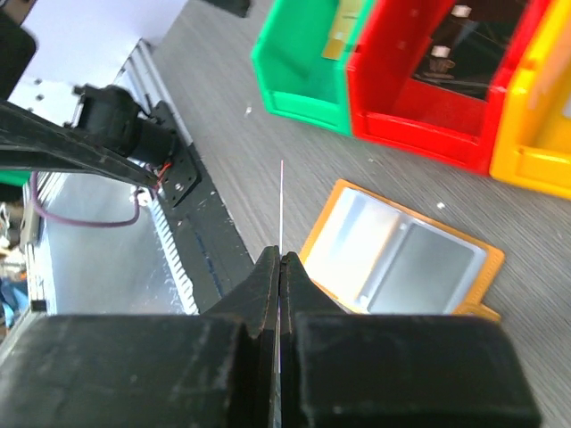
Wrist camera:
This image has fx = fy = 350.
Under 900 millimeters from the camera, the point at (144,193)? (Y/N)

Y

I need the depth offset of the point at (91,246) relative to the point at (264,230), please. Use mm.

250 millimeters

Can you tell how far the point at (89,381) is from the camera (mm)?

31 millimeters

How far off is the point at (91,246) from the point at (372,86) (mm)?

590 millimeters

Is it more than 500 millimeters from the camera to the point at (492,286)? (Y/N)

N

Does the point at (372,86) lie beyond 420 millimeters of the camera? (Y/N)

N

